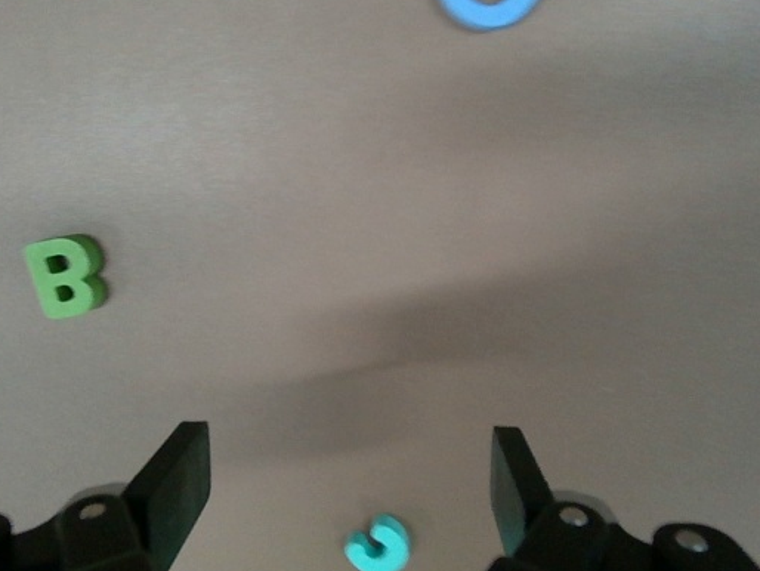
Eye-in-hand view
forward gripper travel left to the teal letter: 77 mm
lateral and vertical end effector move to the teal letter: Right: 7 mm; down: 77 mm
